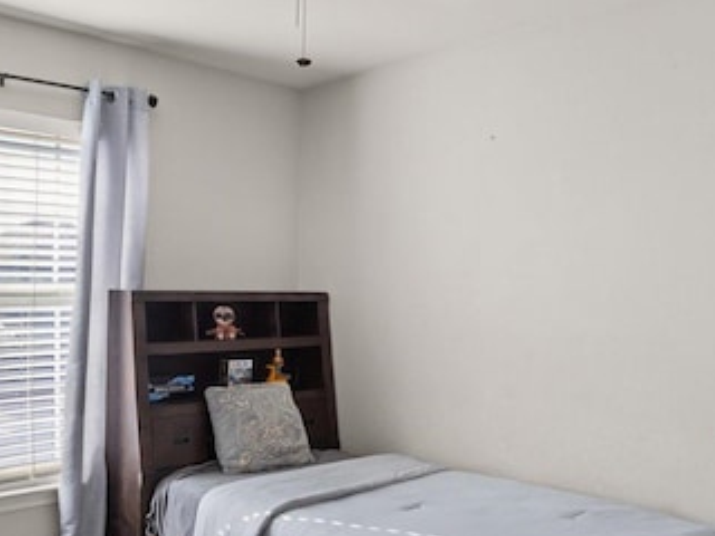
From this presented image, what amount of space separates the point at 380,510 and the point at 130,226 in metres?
1.69

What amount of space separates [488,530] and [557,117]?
1.63m

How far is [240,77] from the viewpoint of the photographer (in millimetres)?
4010

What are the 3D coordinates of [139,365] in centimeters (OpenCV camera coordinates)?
(-87, 39, 319)

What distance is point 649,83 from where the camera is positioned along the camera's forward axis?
2.86 metres

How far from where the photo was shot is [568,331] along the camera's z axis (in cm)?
304

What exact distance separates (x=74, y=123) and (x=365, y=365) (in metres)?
1.71

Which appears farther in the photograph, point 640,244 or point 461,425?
point 461,425

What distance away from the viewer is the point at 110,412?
334 cm

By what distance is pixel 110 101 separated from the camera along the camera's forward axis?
3458 mm

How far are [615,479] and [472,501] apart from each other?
57 centimetres

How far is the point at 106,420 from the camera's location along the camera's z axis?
3.33 meters

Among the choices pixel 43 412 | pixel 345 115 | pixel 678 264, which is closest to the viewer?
pixel 678 264

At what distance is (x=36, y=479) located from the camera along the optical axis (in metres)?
3.32

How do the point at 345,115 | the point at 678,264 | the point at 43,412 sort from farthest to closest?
the point at 345,115
the point at 43,412
the point at 678,264

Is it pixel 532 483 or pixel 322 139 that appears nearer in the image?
pixel 532 483

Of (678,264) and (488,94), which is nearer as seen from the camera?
(678,264)

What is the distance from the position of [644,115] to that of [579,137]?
26cm

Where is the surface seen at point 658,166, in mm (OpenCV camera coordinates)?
(1067, -359, 2814)

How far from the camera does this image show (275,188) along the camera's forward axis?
4.16m

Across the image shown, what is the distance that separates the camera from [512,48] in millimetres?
3272

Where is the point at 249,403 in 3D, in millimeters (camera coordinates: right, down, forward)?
(-448, 563, 3294)

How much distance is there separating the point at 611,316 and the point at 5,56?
257 centimetres
